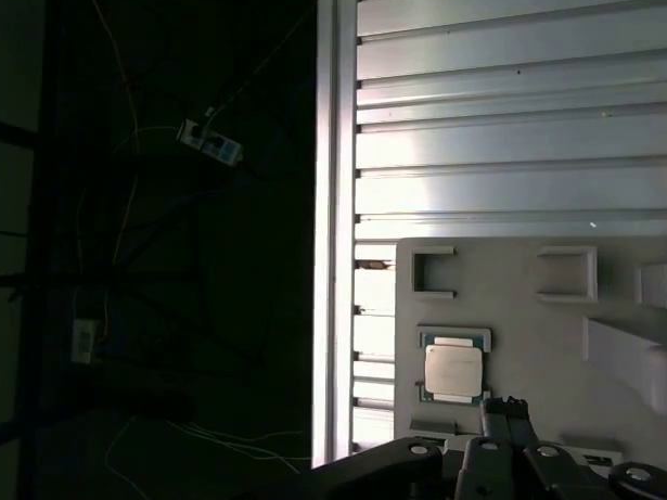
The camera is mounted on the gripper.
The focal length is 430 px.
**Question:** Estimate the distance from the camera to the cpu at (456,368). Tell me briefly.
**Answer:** That's 12.8 in.

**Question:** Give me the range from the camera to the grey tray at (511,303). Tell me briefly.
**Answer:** 12.8 in, roughly.

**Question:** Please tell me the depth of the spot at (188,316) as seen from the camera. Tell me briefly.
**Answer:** I'd say 52.6 in.

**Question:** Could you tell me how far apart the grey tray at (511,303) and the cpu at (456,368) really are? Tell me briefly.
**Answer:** Best guess: 2.6 in.

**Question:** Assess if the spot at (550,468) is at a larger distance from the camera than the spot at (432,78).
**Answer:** nope

